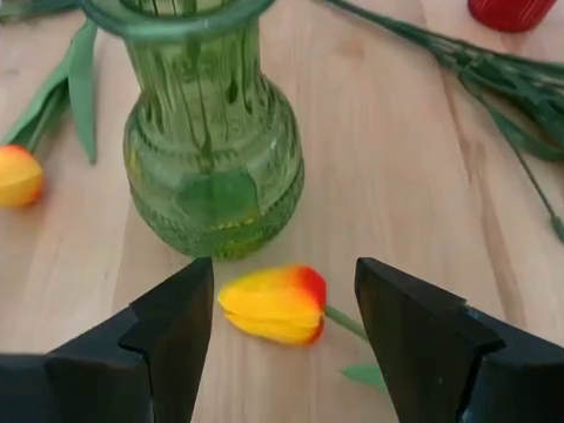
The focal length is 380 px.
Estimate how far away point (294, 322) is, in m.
0.16
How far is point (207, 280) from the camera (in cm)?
9.3
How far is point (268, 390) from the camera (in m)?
0.17
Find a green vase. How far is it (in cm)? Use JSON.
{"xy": [207, 140], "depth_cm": 12.4}
